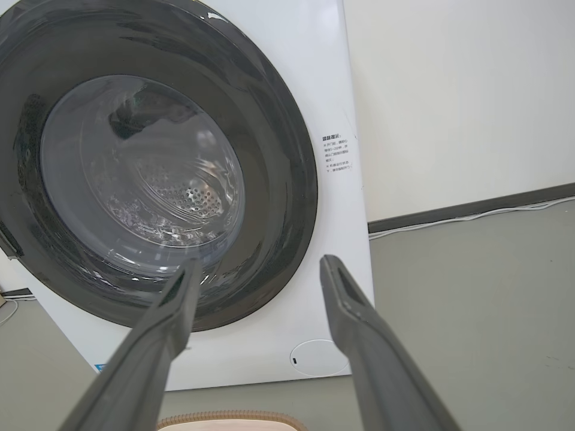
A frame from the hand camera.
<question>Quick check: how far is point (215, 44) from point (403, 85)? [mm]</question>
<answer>Roughly 686 millimetres.</answer>
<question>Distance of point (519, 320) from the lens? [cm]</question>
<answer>Roughly 61.0 centimetres.</answer>
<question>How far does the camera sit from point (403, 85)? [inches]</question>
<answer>Roughly 34.0 inches.</answer>
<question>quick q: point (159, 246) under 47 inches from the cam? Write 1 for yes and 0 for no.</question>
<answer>1</answer>
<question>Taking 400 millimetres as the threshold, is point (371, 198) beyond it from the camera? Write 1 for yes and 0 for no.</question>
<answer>1</answer>
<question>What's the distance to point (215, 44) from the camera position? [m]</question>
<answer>Roughly 0.329 metres.</answer>
